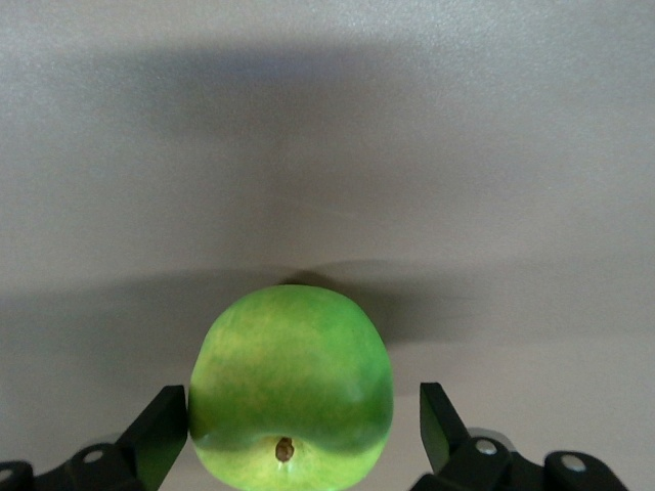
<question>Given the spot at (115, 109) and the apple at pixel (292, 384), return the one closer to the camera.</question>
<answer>The closer one is the apple at pixel (292, 384).</answer>
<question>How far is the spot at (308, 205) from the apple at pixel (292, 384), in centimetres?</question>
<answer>Around 7.3 cm, point to point.</answer>
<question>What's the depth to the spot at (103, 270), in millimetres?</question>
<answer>That's 184 mm.</answer>
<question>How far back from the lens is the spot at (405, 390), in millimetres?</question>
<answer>About 205 mm from the camera.</answer>
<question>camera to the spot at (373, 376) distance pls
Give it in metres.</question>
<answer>0.138 m, roughly.</answer>
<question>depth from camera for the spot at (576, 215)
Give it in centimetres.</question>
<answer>Estimated at 16.0 cm.</answer>
